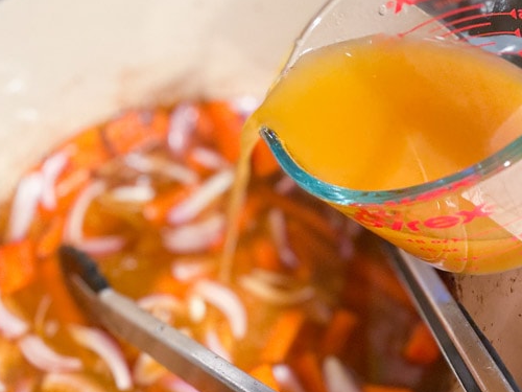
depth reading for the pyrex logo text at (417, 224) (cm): 32.2
